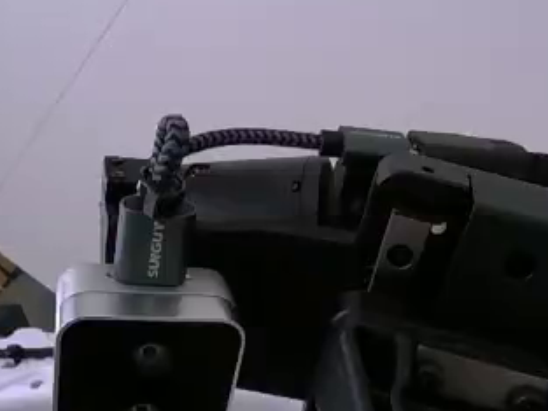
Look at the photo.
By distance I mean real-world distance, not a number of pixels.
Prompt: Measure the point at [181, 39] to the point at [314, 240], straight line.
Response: Around 65.6 cm.

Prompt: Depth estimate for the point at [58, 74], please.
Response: Around 79.8 cm.

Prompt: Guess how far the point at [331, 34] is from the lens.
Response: Around 77.5 cm.

